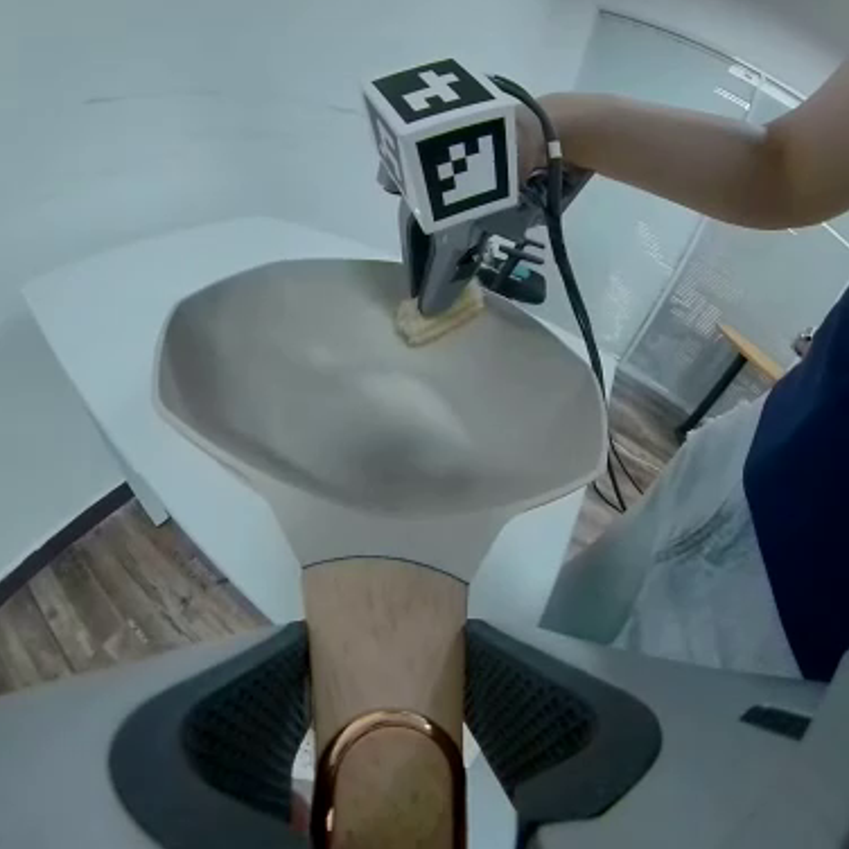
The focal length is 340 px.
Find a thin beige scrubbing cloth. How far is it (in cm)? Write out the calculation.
Location: (412, 324)
Edge pixels: (398, 326), (483, 302)
Size in pixels = sqrt((483 - 398)^2 + (326 - 302)^2) = 88 px
True size ≈ 8.4 cm
Depth = focal length * true size / size in pixels = 340 * 8.4 / 88 = 32.5 cm
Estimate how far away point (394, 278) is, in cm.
31.7
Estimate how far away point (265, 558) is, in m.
0.209
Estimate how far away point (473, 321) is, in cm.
30.7
